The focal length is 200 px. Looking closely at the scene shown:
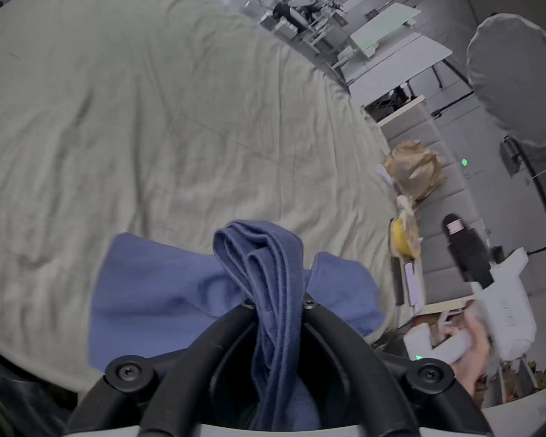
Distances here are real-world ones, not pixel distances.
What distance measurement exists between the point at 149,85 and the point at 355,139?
2.295 feet

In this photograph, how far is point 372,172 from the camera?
68.3 centimetres

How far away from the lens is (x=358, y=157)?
0.64 metres

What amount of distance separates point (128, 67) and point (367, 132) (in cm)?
97.0

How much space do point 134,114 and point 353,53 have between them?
14.572 ft

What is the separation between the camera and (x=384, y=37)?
2334mm

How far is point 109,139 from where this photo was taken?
17.9 centimetres

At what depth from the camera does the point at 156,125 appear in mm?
225

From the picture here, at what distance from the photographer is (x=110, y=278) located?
144mm

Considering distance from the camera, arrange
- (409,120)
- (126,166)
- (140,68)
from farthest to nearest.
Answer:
(409,120)
(140,68)
(126,166)

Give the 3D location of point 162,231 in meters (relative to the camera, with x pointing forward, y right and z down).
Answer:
(0.201, -0.120, 0.016)

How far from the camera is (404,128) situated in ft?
3.17

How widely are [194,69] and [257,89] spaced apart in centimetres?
15.4

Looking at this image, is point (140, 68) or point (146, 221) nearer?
point (146, 221)

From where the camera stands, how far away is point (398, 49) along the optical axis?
2.05m

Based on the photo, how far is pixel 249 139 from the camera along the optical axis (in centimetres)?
33.1

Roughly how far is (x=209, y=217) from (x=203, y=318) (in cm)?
11.8

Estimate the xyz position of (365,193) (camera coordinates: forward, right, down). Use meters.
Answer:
(0.578, 0.284, -0.075)

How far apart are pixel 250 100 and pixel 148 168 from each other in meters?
0.26

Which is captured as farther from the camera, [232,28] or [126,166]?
[232,28]

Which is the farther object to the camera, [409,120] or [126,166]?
[409,120]

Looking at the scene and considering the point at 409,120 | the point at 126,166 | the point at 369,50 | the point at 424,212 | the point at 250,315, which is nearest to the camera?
the point at 250,315

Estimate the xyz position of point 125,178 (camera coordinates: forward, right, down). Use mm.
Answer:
(186, -165, -41)
